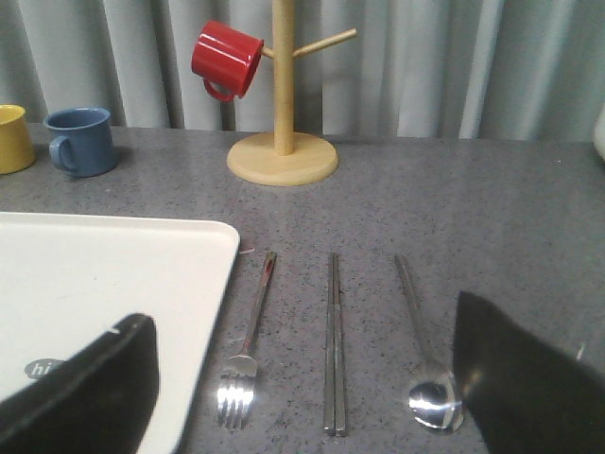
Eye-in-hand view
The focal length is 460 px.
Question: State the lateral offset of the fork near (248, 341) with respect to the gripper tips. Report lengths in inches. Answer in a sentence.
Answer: The left/right displacement of the fork near (248, 341) relative to the tool tip is 1.7 in to the left.

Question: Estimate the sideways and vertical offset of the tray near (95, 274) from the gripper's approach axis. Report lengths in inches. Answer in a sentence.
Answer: Aligning the claw with the tray near (95, 274) in the end effector's frame takes 7.5 in to the left and 5.0 in down.

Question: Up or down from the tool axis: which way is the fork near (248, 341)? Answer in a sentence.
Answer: In the gripper's frame, pointing straight at the fork near (248, 341) requires the gripper to move down.

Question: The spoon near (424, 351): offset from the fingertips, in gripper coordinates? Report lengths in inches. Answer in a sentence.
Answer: The hand-frame displacement from the fingertips to the spoon near (424, 351) is 3.5 in to the right, 5.7 in down and 7.6 in forward.

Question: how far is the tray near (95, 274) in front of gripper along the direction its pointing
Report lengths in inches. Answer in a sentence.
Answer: The along-axis distance from the fingertips to the tray near (95, 274) works out to 11.0 in.

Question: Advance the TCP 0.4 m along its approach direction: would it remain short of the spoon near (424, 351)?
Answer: No

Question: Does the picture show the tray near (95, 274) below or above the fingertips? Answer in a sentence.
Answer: The tray near (95, 274) appears above the fingertips in the picture.

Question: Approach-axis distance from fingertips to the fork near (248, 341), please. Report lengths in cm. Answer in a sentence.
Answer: Projected onto the approach axis, the distance from the fingertips to the fork near (248, 341) comes to 20.4 cm.

